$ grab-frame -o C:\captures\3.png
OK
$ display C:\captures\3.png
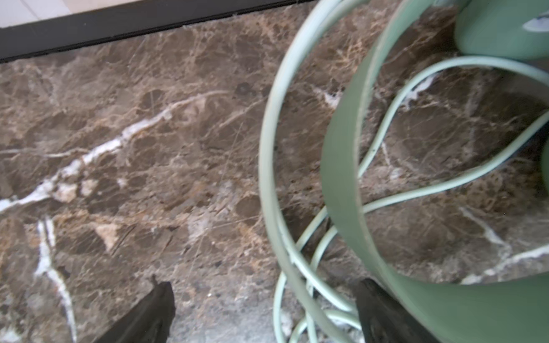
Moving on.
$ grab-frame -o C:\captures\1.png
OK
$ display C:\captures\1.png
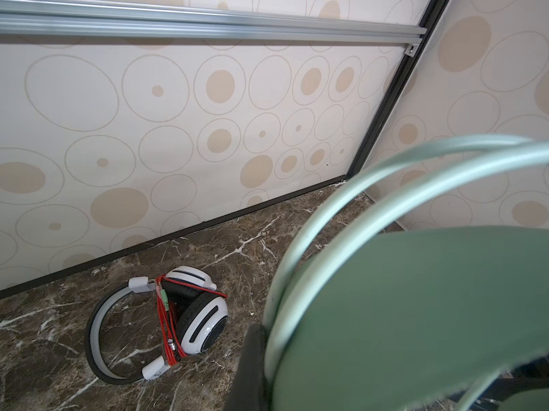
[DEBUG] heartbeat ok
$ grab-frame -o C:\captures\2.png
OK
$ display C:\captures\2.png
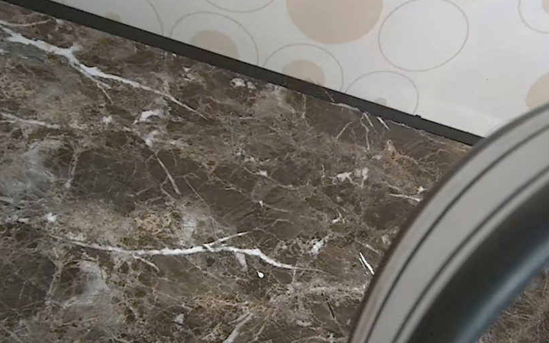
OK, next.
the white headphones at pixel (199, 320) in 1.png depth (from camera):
0.370 m
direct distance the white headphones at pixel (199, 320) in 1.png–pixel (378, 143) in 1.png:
0.747 m
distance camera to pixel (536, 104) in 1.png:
0.491 m
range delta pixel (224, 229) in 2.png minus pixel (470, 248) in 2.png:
0.401 m
